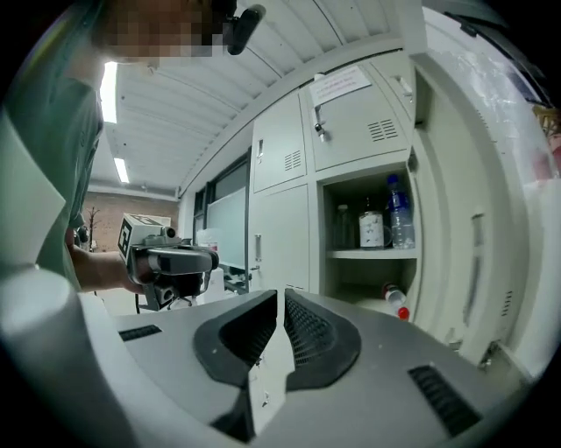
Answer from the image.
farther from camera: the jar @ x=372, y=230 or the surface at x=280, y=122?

surface at x=280, y=122

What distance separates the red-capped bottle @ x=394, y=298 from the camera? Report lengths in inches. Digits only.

13.0

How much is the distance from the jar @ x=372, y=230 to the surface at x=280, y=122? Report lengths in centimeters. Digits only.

54.3

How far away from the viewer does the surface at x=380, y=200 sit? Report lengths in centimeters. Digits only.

48.7

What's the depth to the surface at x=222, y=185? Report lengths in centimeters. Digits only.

263.5

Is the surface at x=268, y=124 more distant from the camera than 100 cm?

no

